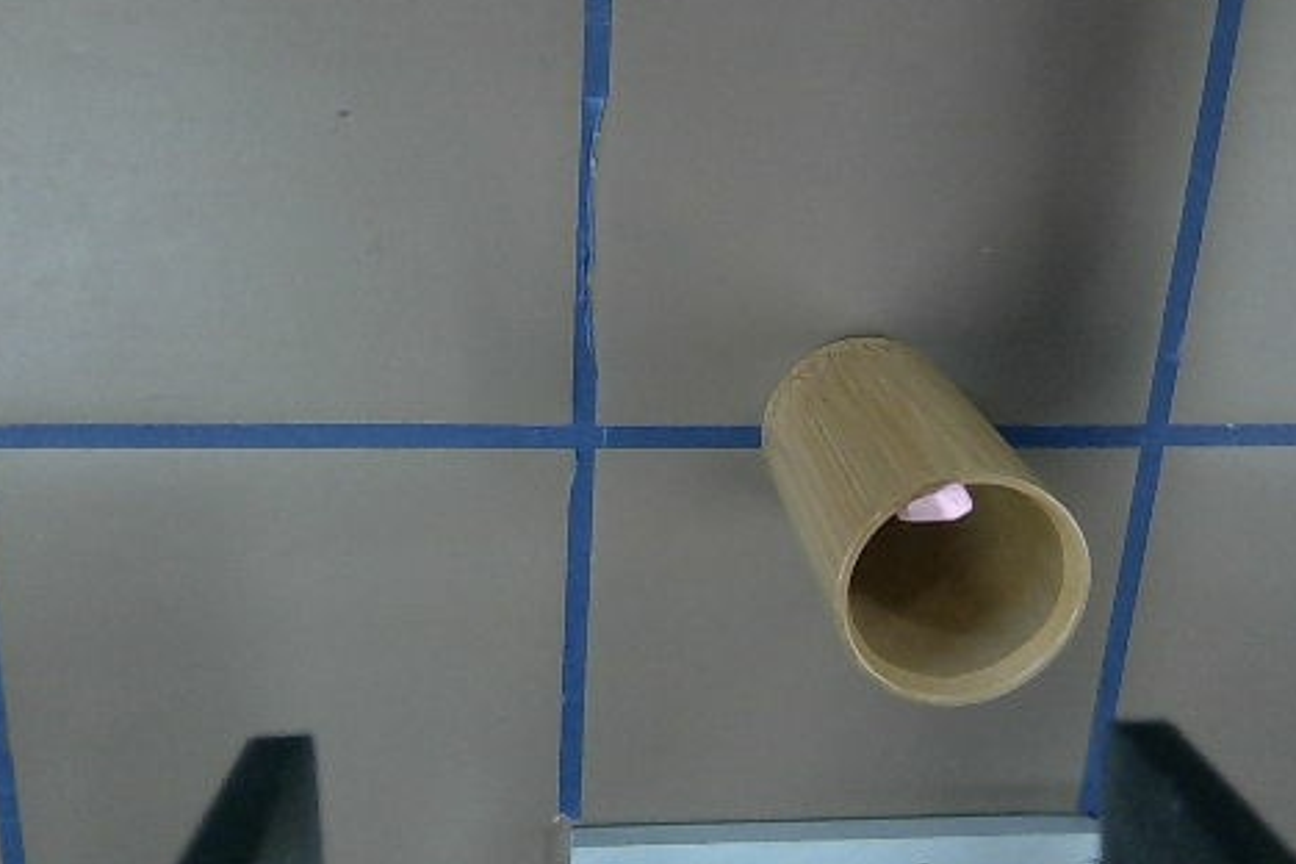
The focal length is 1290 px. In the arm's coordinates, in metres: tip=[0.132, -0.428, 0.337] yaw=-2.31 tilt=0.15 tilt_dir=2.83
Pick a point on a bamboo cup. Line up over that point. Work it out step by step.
Bamboo cup: at (954, 610)
Spot straight below the gripper: (581, 227)
Gap right in the image ≈ 0.124 m
Gap up in the image ≈ -0.125 m
Image right, in the arm's axes = (cos(yaw), sin(yaw)) = (cos(-2.31), sin(-2.31)) = (-0.674, -0.739)
Image up, in the arm's axes = (-sin(yaw), cos(yaw)) = (0.739, -0.674)
Move = gap right × image right + gap up × image up = 0.124 × (-0.674, -0.739) + (-0.125) × (0.739, -0.674) = (-0.176, -0.007) m
Goal = tip + move = (0.132, -0.428) + (-0.176, -0.007) = (-0.044, -0.435) m
Distance to move = √((-0.176)² + (-0.007)²) = 0.176 m
Already lined up (within 0.02 m)? 0.176 ≥ 0.02, so no
